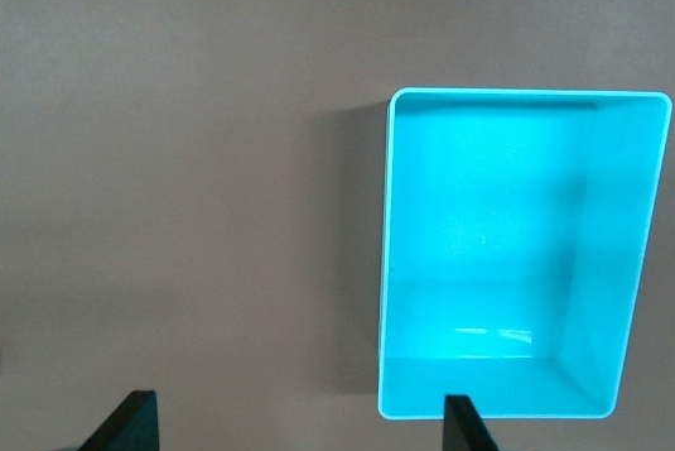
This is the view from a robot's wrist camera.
Query: need to line the fingers up with the turquoise bin at 520,192, which way, left or right?
Result: Right
Query: In the approach direction, what's the distance between the fingertips and the turquoise bin at 520,192? No need to be exact.
Result: 37 cm
Query: Based on the hand-eye camera, up or down to aim at the turquoise bin at 520,192?
Result: Up
